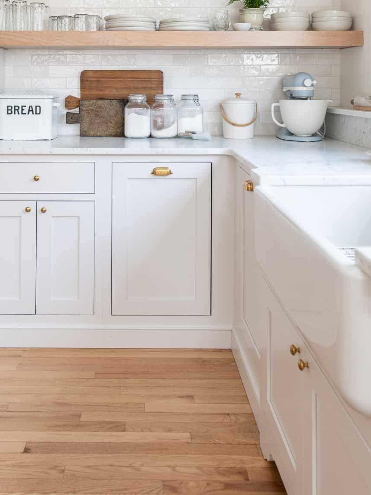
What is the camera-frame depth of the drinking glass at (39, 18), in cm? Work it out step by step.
Edges: (38, 2), (38, 31)
Actual size parallel to the image plane ≈ 15.5 cm
Apparent size = 31 - 2 = 29 px
Focal length ≈ 640 px
Depth = focal length · actual size / apparent size = 640 · 15.5 / 29 = 342.1 cm
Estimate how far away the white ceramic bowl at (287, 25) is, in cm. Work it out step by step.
Edges: (269, 26), (309, 26)
Actual size parallel to the image plane ≈ 21.3 cm
Apparent size = 309 - 269 = 40 px
Depth = focal length · actual size / apparent size = 640 · 21.3 / 40 = 340.8 cm
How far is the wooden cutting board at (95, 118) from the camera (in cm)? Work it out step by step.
Edges: (65, 118), (124, 118)
Actual size parallel to the image plane ≈ 32.6 cm
Apparent size = 124 - 65 = 59 px
Depth = focal length · actual size / apparent size = 640 · 32.6 / 59 = 353.6 cm
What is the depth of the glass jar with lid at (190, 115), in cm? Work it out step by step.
Edges: (190, 94), (190, 136)
Actual size parallel to the image plane ≈ 22.4 cm
Apparent size = 136 - 94 = 42 px
Depth = focal length · actual size / apparent size = 640 · 22.4 / 42 = 341.3 cm
